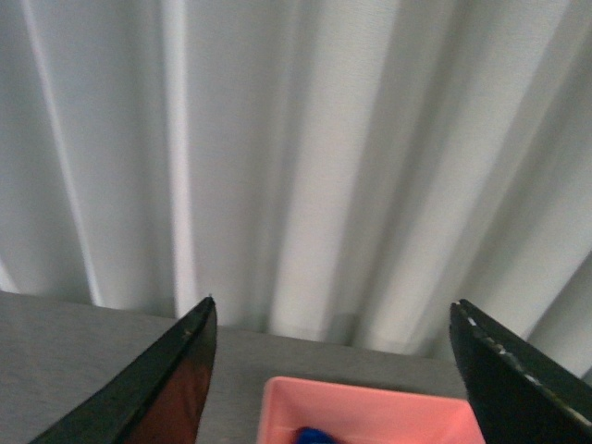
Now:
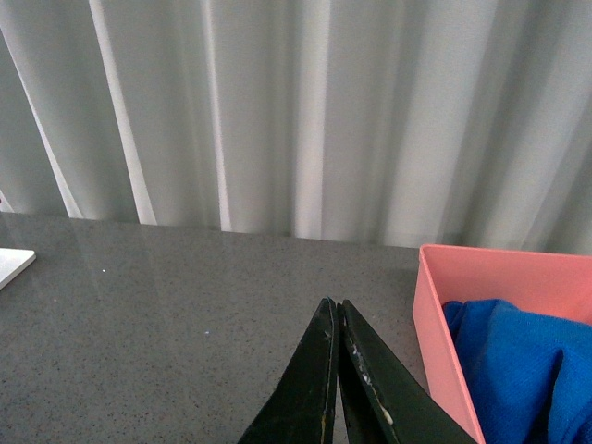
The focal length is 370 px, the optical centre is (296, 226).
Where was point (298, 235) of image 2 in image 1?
[178, 312]
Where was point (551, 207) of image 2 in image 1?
[432, 317]
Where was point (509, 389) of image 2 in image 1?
out of view
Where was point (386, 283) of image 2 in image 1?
[251, 390]
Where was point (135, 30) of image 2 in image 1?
out of view
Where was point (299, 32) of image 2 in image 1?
[169, 120]
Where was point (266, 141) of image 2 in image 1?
[140, 220]
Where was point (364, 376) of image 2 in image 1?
on the gripper
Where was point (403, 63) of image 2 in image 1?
[286, 164]
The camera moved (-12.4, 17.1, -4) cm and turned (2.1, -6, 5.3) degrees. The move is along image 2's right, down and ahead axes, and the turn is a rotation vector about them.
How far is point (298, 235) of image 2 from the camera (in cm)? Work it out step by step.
Match in image 1: (178, 312)
Lens distortion: small
Corrected for the turn = (178, 312) rotated by (-2.1, 6, -5.3) degrees = (227, 333)
Parallax in y = 333 − 235 = 98 px
Pixels from centre = 333 − 226 = 107 px
Depth = (focal length × move down − pixels from centre × move ahead) ÷ parallax = (370 × 17.1 − 107 × (-4)) ÷ 98 = (6327 − (-428)) ÷ 98 = 6755 ÷ 98 = 68.9 cm
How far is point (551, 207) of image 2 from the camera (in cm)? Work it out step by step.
Match in image 1: (432, 317)
Lens distortion: small
Corrected for the turn = (432, 317) rotated by (-2.1, 6, -5.3) degrees = (489, 321)
Parallax in y = 321 − 207 = 114 px
Pixels from centre = 321 − 226 = 95 px
Depth = (focal length × move down − pixels from centre × move ahead) ÷ parallax = (370 × 17.1 − 95 × (-4)) ÷ 114 = (6327 − (-380)) ÷ 114 = 6707 ÷ 114 = 58.8 cm
